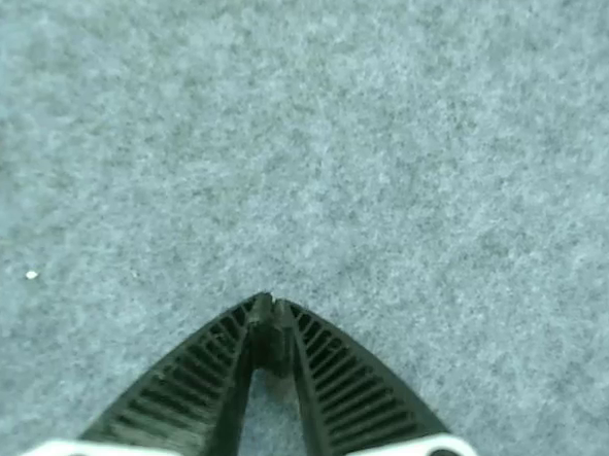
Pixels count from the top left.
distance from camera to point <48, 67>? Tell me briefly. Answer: 117 mm, roughly.
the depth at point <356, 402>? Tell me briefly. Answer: About 89 mm from the camera.
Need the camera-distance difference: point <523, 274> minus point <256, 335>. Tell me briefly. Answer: The gap is 37 mm.
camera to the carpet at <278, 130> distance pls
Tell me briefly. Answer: Its depth is about 130 mm.
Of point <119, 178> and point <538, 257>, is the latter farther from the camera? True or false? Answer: True.
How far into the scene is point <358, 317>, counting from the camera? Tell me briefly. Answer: That's 133 mm.
